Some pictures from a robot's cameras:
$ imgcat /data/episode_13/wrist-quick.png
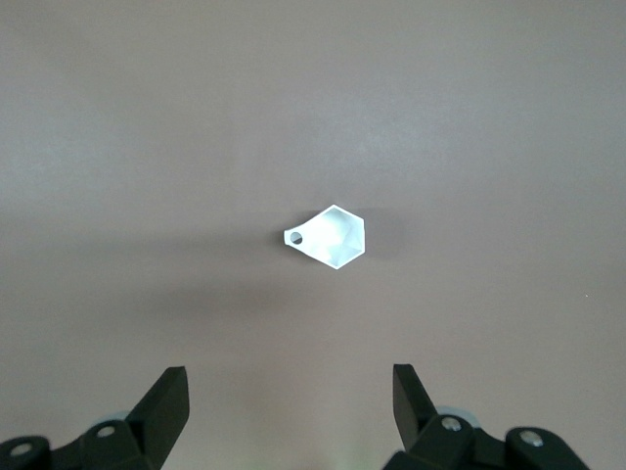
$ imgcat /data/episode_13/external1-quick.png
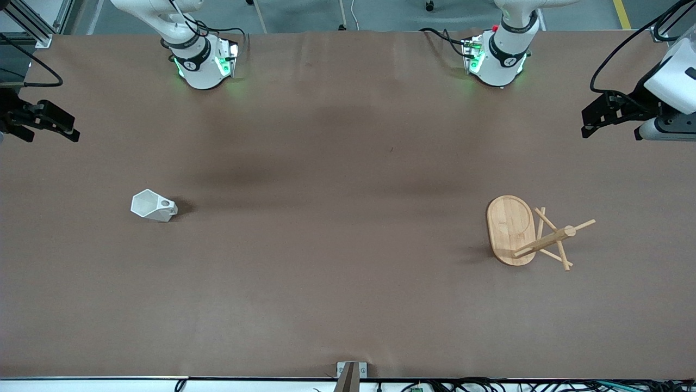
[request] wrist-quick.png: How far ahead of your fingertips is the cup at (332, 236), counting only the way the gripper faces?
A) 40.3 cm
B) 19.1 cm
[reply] A
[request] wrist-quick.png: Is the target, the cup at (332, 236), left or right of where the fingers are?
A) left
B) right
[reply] B
